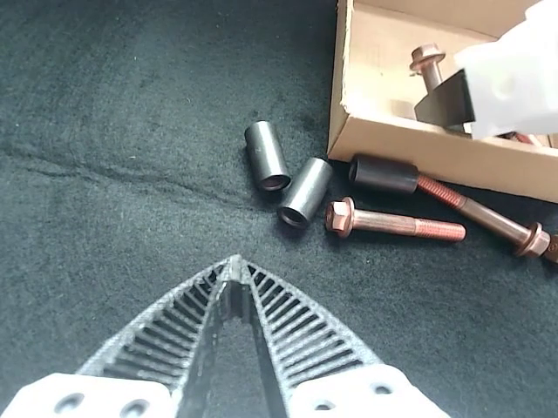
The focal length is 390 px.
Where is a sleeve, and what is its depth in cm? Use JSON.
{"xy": [384, 174], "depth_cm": 19.6}
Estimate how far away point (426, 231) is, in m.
0.192
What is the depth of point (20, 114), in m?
0.193
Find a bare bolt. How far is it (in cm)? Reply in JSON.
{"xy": [394, 223], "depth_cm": 18.9}
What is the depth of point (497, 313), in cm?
18.7
